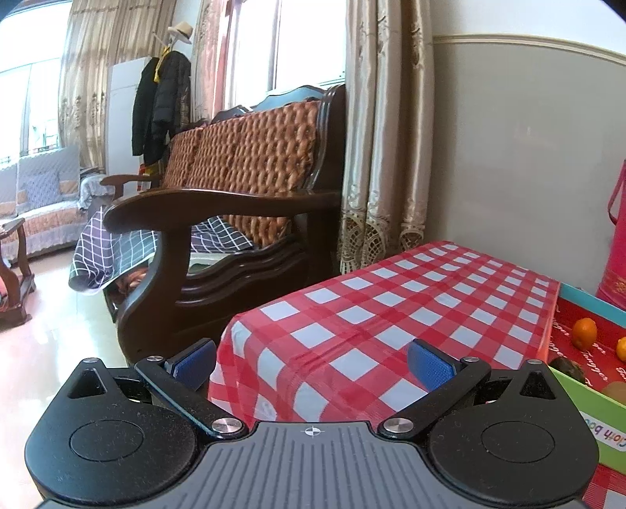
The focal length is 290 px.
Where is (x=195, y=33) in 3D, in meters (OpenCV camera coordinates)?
(-0.832, -1.675, 1.418)

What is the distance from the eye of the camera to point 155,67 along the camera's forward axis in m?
1.542

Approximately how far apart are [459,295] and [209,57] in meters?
1.908

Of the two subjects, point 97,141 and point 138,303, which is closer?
point 138,303

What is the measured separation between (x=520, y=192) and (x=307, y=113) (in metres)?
0.608

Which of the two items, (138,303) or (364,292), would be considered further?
(138,303)

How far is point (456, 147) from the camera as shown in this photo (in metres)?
0.602

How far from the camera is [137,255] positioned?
2.192 feet

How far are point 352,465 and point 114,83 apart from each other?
3.188 metres

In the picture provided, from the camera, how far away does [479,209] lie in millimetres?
598

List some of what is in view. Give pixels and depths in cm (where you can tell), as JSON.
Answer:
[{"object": "dark wooden sofa", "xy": [219, 243], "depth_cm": 87.2}, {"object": "orange", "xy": [584, 333]}, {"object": "box", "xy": [586, 399]}]

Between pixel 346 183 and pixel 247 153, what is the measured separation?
1.540 feet

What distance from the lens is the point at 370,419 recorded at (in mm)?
189

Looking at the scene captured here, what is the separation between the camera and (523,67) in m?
0.408

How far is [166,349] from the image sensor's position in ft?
1.872

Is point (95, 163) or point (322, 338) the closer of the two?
point (322, 338)

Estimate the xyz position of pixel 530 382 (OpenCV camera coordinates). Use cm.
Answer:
(7.5, 3.8, 7.5)

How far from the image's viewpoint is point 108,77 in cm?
187.9
